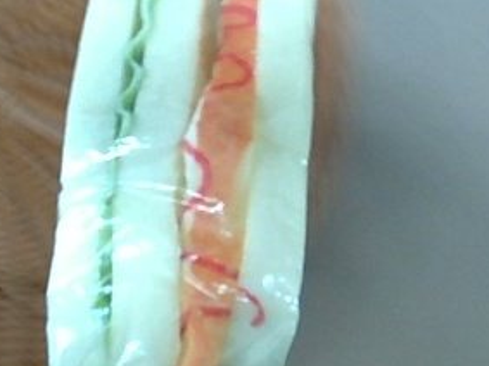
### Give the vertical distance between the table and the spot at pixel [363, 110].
0.0 cm

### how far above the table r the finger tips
13.6 cm

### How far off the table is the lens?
28.0 cm

